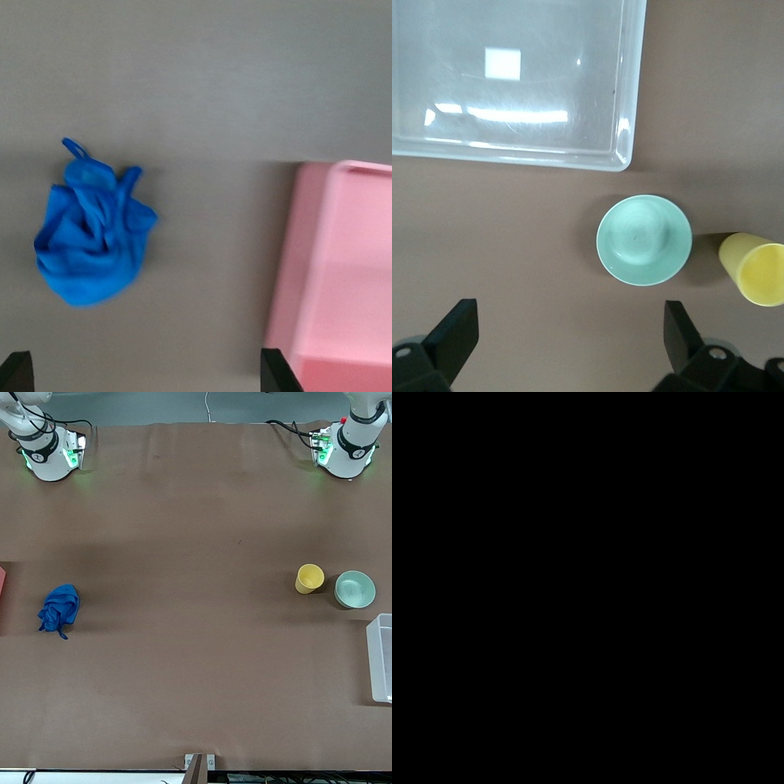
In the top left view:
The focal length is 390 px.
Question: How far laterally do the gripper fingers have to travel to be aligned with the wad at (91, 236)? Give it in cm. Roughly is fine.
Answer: That's 7cm to the left.

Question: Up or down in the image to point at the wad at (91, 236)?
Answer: It's up.

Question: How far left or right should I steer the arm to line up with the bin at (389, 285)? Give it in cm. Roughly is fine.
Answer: Looks like 25cm to the right.

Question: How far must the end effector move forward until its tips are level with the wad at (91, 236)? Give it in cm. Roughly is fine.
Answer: 21cm in the pointing direction.

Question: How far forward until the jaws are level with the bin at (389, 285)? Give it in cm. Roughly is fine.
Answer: Looks like 25cm.

